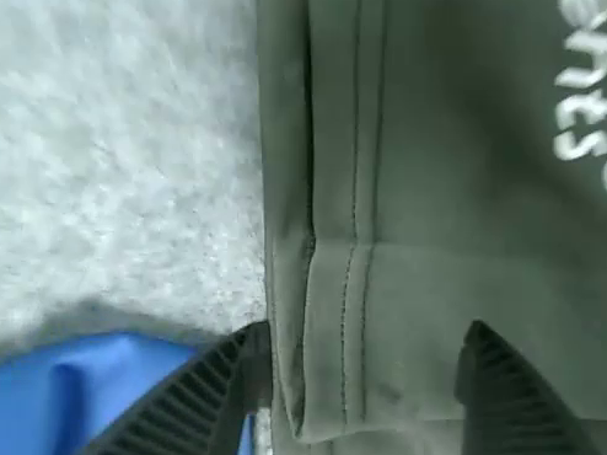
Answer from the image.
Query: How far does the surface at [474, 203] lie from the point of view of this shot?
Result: Looks like 0.148 m.
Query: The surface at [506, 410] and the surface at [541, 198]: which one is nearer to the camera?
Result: The surface at [506, 410].
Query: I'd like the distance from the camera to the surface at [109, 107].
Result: Looks like 0.154 m.
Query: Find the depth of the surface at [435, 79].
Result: 0.148 m, roughly.
